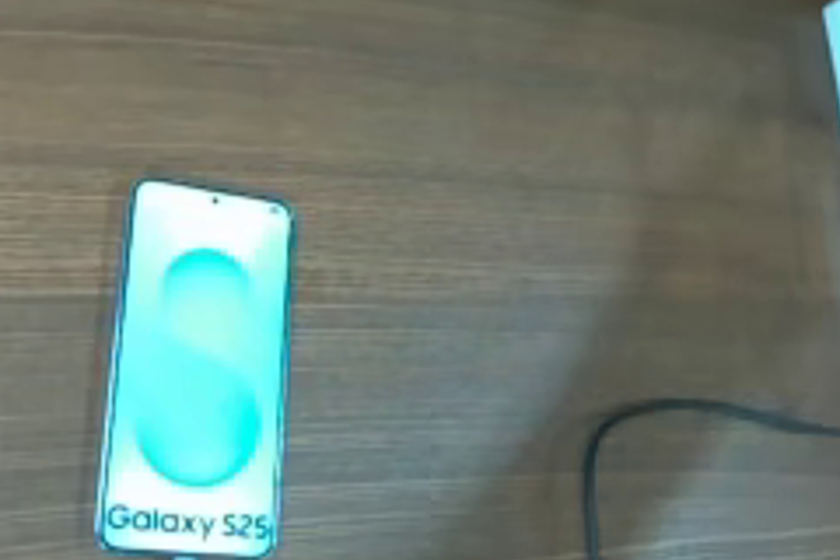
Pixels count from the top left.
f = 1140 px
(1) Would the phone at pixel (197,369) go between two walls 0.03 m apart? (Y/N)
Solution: N.
